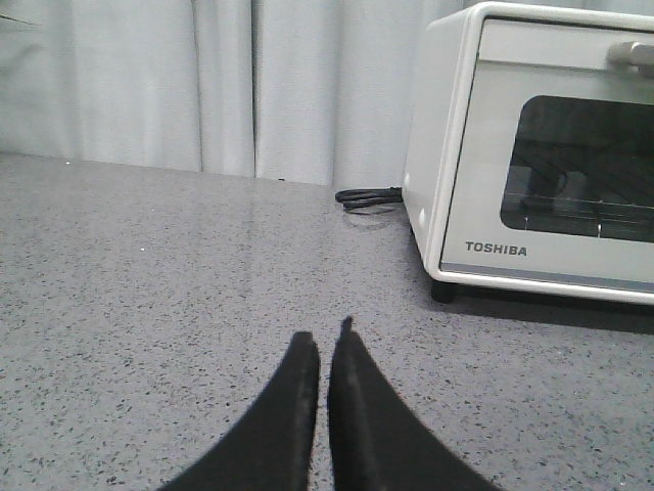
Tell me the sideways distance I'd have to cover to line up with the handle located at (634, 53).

Right: 17.5 cm

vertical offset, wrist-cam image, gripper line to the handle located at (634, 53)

Up: 6.2 cm

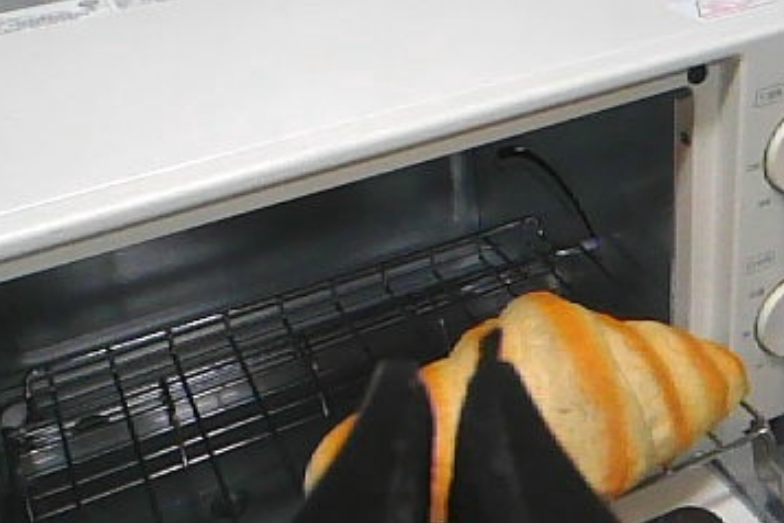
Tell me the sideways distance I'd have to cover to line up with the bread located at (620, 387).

Right: 5.8 cm

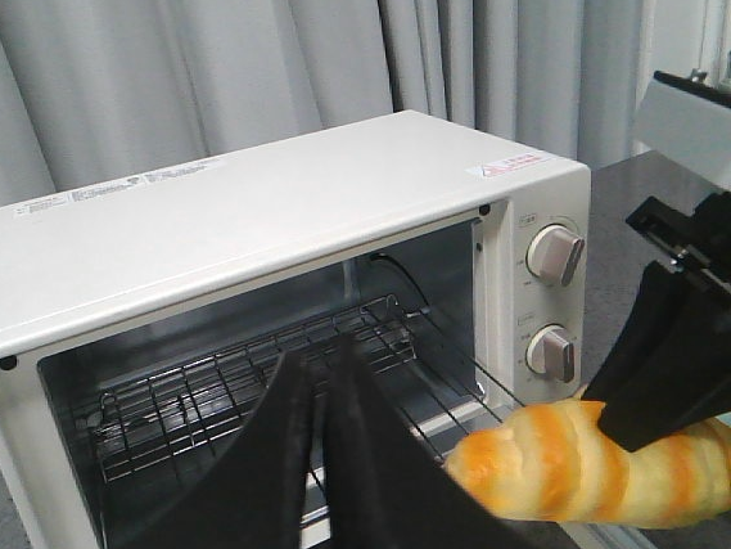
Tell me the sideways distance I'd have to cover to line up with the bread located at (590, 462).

Right: 10.9 cm

